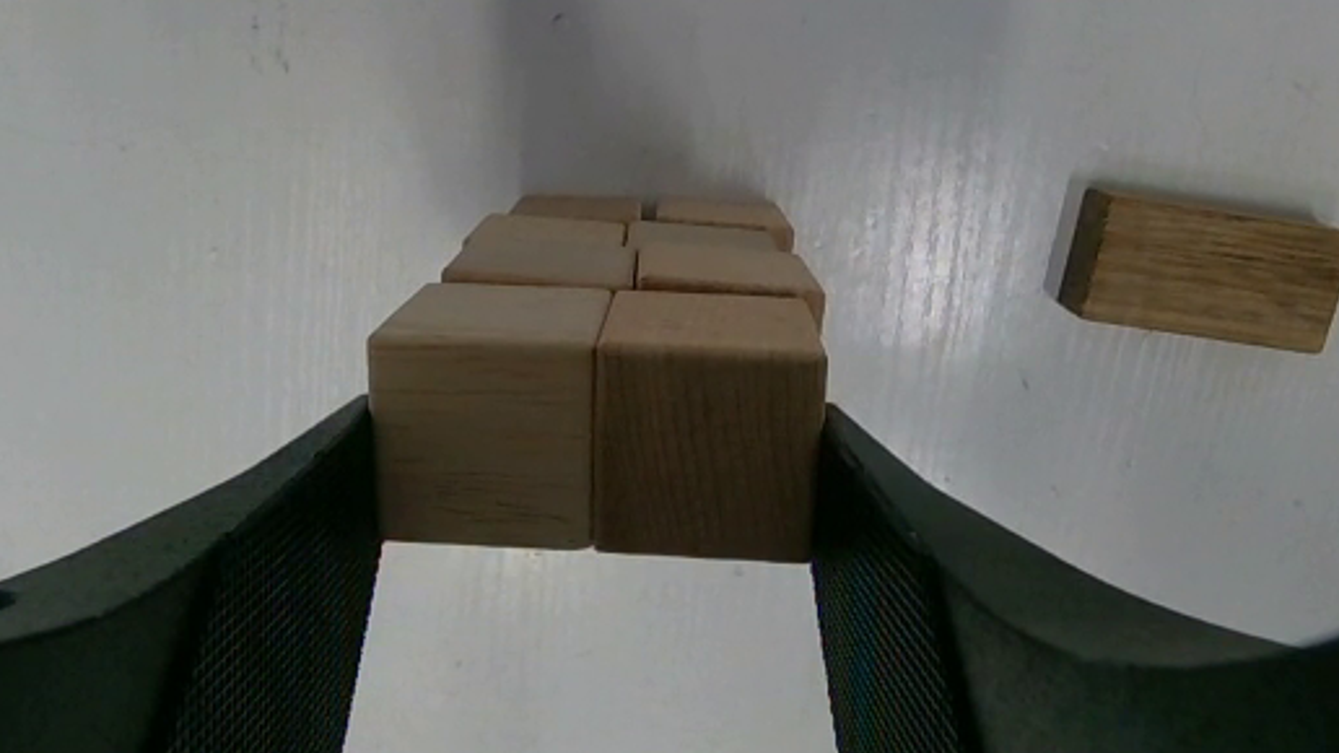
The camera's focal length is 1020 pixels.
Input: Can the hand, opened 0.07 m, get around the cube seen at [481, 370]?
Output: Yes.
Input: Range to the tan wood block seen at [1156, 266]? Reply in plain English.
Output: The camera's distance to the tan wood block seen at [1156, 266] comes out to 0.232 m.
